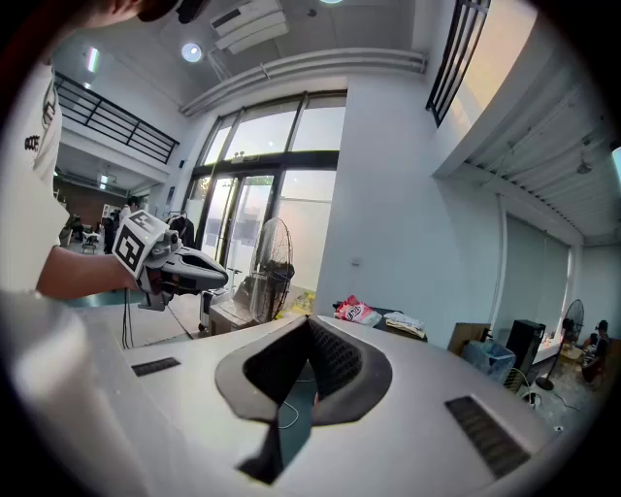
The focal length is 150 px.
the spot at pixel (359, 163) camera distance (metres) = 1.63
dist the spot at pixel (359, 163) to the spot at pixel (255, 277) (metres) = 1.74
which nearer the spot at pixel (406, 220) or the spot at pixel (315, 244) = spot at pixel (406, 220)
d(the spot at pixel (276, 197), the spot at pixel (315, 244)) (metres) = 0.99
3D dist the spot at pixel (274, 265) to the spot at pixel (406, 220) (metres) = 1.45
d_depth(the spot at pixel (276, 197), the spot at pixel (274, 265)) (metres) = 1.12
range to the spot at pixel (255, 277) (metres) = 1.22
